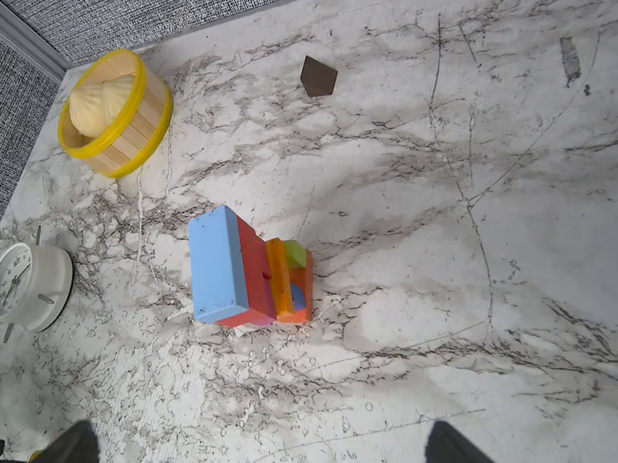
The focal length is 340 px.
Question: A rope from the camera is just long enough to reach the blue block located at (221, 299). Would it reach the dark brown cube located at (319, 76) too?
Answer: no

Question: If the photo were cut vertically halfway between the dark brown cube located at (319, 76) and the blue block located at (221, 299), would the blue block located at (221, 299) be on the left or right piece?
Answer: left

Question: Suppose a laser rangefinder on the camera measures both. Which reflection returns sooner, the dark brown cube located at (319, 76) or the blue block located at (221, 299)?
Answer: the blue block

Question: When swapping the blue block located at (221, 299) and the dark brown cube located at (319, 76), which object travels toward the right of the frame: the dark brown cube located at (319, 76) or the blue block located at (221, 299)?
Answer: the blue block

